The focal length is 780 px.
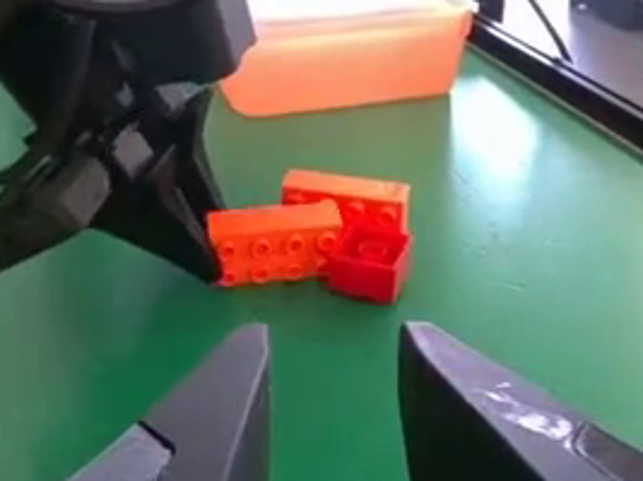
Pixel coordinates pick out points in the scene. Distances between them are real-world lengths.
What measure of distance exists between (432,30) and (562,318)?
0.872 feet

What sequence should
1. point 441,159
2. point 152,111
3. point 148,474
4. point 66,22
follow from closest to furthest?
1. point 148,474
2. point 66,22
3. point 152,111
4. point 441,159

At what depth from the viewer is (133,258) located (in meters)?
0.400

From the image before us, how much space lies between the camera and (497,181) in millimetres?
477

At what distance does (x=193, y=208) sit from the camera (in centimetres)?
38.0

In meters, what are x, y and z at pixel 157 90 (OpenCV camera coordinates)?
(-0.071, -0.065, 0.334)

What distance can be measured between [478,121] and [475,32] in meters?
0.181

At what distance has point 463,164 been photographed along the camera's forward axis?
1.625ft

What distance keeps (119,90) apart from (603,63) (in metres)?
3.204

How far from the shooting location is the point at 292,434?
300 mm

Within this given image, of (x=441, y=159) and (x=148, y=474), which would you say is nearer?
(x=148, y=474)

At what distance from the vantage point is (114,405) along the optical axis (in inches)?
12.23

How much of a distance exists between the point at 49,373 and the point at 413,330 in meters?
0.257

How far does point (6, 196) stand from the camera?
28.0 cm

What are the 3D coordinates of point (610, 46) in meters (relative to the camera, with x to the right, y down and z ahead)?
(1.210, -0.815, 3.363)

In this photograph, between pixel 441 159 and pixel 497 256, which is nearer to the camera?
pixel 497 256

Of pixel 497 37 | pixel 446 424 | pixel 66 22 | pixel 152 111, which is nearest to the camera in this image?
pixel 446 424

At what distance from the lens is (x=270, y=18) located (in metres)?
0.536

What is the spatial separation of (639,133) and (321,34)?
0.221 m

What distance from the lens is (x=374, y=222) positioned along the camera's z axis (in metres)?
0.383

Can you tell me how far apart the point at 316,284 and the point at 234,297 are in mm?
41

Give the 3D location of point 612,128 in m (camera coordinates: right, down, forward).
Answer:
(0.198, -0.077, 0.548)
